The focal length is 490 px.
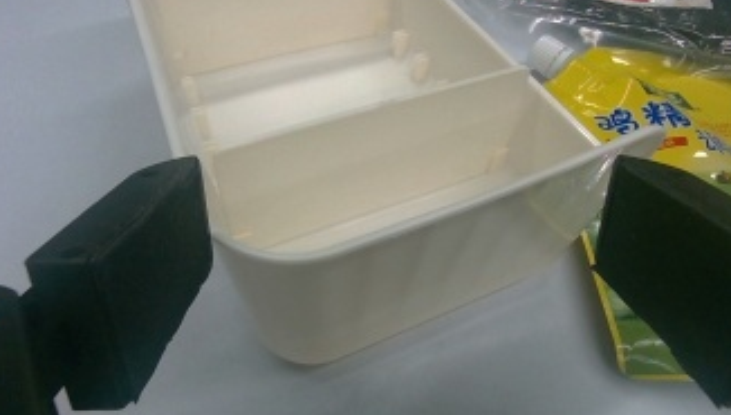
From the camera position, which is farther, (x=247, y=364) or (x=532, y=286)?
(x=532, y=286)

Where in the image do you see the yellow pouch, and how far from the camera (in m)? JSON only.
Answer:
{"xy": [709, 137], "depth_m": 0.234}

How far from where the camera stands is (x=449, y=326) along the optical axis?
18.7cm

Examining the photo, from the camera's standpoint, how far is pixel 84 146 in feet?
0.784

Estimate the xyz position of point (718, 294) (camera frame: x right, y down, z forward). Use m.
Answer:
(0.052, 0.013, 0.070)

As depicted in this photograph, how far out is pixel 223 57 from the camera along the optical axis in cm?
26.6

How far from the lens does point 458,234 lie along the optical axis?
12.4cm

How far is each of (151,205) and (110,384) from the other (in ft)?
0.088

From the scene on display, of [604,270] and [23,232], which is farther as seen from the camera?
[23,232]

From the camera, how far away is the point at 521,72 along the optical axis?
0.635ft

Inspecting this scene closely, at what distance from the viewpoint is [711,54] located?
0.914ft

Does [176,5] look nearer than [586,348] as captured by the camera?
No

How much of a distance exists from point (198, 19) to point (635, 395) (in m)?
0.253

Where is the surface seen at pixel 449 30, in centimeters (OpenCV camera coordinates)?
(4.1, -8.7, 23.8)

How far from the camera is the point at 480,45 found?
0.221 m

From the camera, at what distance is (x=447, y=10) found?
0.236 metres

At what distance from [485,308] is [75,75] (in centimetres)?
25.3

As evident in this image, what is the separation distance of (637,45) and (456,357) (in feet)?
0.745
